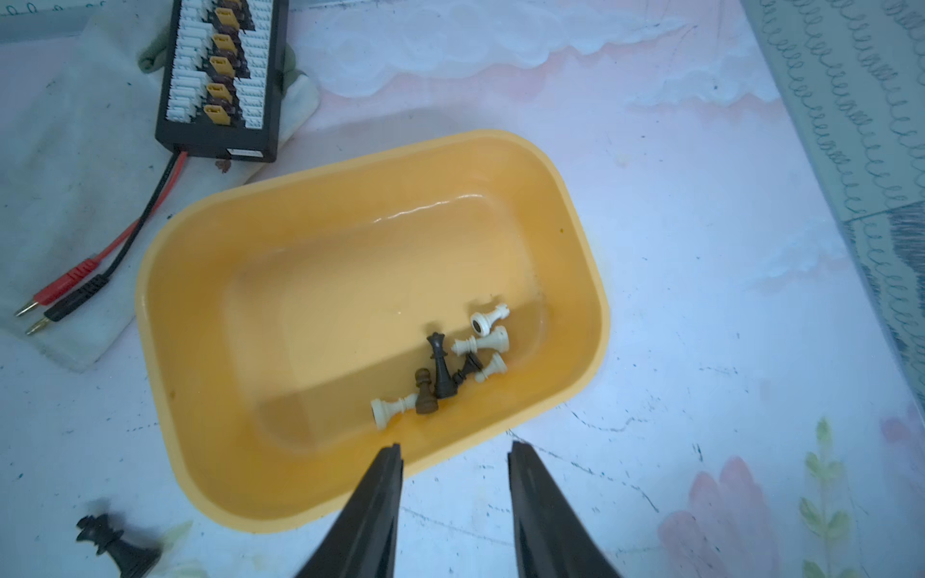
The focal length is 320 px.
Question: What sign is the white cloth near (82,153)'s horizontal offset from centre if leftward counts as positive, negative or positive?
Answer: positive

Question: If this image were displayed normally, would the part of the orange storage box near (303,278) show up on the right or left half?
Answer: left

